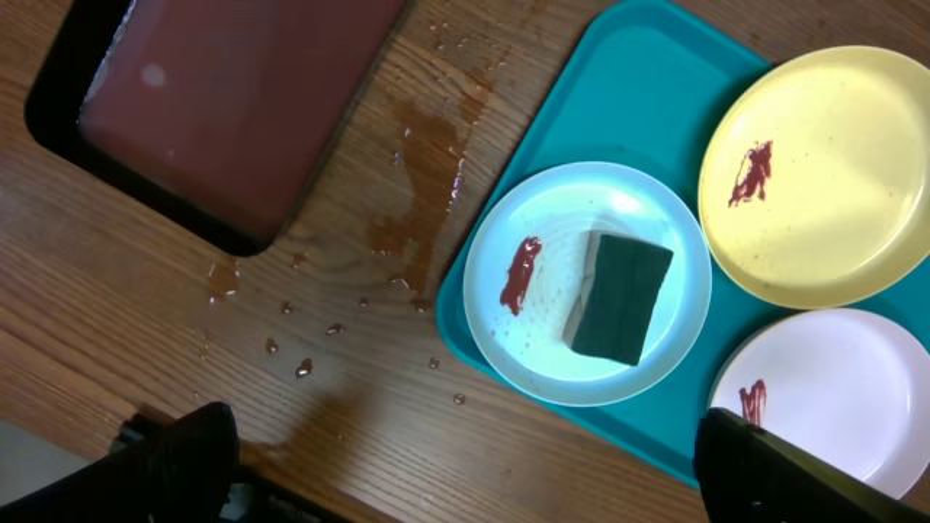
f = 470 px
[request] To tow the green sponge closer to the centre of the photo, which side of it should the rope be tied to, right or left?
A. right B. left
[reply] B
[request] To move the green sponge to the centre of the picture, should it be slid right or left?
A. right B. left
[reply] B
